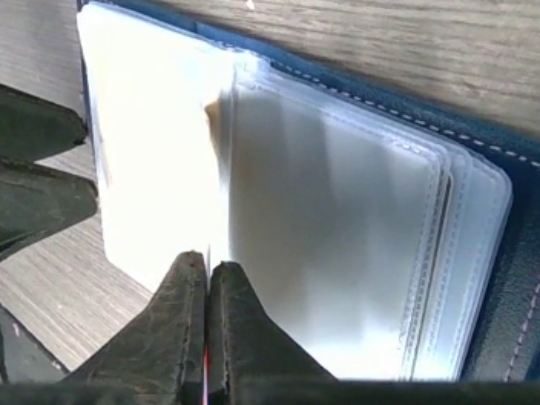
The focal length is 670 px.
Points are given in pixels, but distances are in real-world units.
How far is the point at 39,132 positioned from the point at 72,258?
0.086m

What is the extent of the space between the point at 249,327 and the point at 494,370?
6.3cm

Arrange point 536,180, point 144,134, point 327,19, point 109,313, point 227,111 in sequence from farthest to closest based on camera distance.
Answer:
point 109,313
point 144,134
point 227,111
point 327,19
point 536,180

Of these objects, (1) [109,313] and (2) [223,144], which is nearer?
(2) [223,144]

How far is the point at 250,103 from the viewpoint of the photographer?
0.529 feet

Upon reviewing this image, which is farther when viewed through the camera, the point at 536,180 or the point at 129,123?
the point at 129,123

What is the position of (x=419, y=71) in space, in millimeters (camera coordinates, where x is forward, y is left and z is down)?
(131, -29, -26)

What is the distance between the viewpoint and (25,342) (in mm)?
414

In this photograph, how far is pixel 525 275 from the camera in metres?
0.125

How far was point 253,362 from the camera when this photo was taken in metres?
0.086

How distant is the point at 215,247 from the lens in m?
0.194

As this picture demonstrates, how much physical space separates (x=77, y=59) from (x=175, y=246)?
79mm

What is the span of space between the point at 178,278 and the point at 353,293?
49 mm

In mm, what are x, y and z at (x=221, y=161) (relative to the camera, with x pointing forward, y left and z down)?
(177, 13, -11)

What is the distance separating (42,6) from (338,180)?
0.150 m

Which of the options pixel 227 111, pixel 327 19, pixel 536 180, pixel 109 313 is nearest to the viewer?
pixel 536 180

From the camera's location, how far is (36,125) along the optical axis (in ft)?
0.759

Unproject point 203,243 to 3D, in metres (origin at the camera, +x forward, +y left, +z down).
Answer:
(0.198, 0.020, 0.012)

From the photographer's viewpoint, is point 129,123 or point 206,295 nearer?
point 206,295

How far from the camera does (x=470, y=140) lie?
12.3 cm

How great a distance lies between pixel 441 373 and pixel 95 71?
0.433ft

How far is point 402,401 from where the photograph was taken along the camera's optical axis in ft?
0.113

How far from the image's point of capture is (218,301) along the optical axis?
11.3cm
